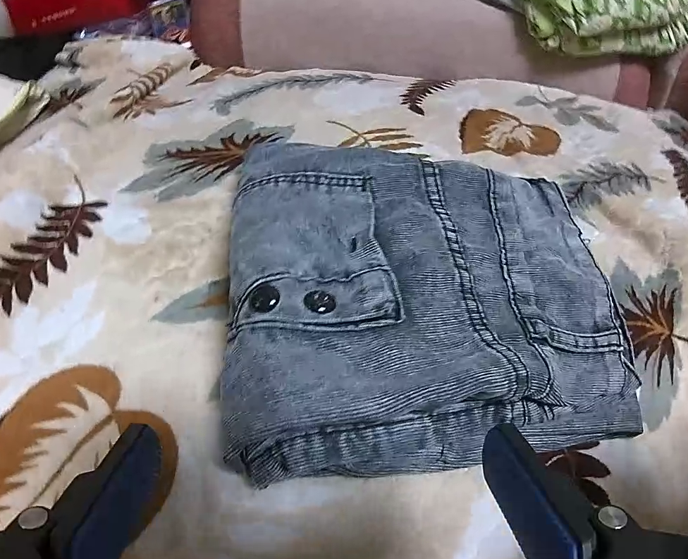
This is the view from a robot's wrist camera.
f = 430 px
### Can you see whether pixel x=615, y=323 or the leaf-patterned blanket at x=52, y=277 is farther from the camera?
the leaf-patterned blanket at x=52, y=277

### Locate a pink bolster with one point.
x=391, y=30

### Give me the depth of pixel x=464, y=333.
around 18.7 centimetres

